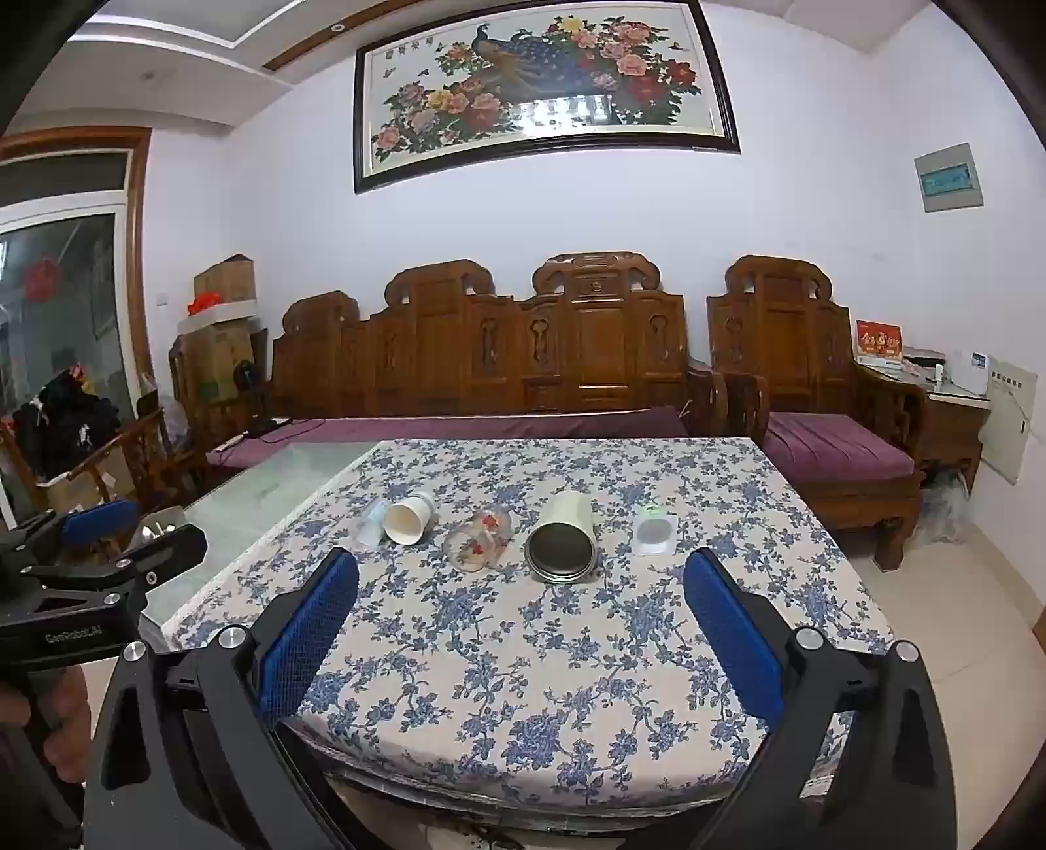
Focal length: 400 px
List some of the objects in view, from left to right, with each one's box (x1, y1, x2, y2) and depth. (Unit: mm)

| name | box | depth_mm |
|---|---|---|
| wooden sofa | [172, 252, 727, 445] | 1566 |
| cardboard box | [180, 319, 254, 403] | 1618 |
| cardboard box | [194, 254, 256, 303] | 1752 |
| purple seat cushion | [207, 406, 688, 468] | 1387 |
| white paper cup | [383, 490, 435, 545] | 604 |
| clear glass cup | [443, 504, 512, 572] | 518 |
| white paper cup | [524, 490, 598, 583] | 503 |
| white plastic cup | [632, 505, 678, 554] | 526 |
| wooden armchair | [707, 256, 926, 570] | 1057 |
| purple seat cushion | [763, 413, 915, 483] | 989 |

